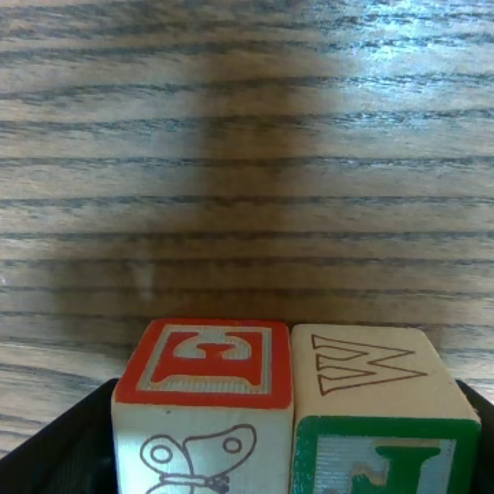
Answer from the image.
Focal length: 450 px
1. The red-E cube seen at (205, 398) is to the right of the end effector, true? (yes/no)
no
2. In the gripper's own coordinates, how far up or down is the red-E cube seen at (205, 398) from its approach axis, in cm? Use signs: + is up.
1.7
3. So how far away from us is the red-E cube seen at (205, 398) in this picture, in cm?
7.4
